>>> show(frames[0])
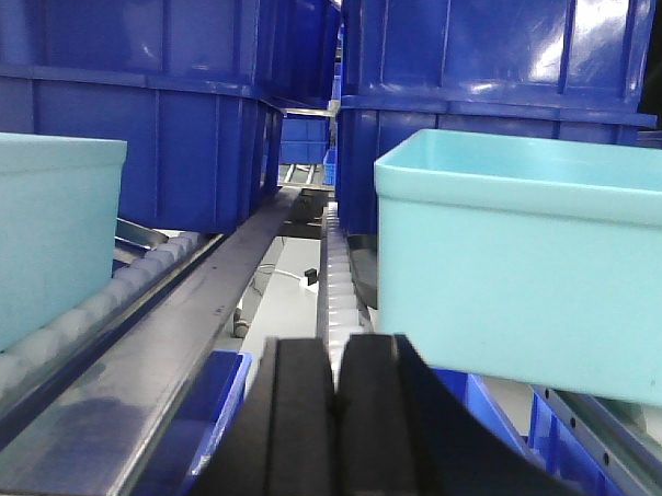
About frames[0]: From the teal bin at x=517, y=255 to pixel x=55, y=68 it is 54 cm.
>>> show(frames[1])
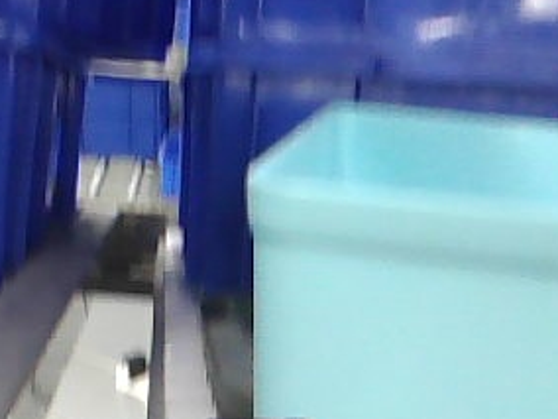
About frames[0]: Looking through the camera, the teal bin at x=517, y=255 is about 27 cm away.
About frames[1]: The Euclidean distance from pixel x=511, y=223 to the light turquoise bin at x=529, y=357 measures 4 cm.
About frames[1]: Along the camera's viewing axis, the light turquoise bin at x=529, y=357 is 27 cm out.
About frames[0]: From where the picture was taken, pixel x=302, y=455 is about 8 cm away.
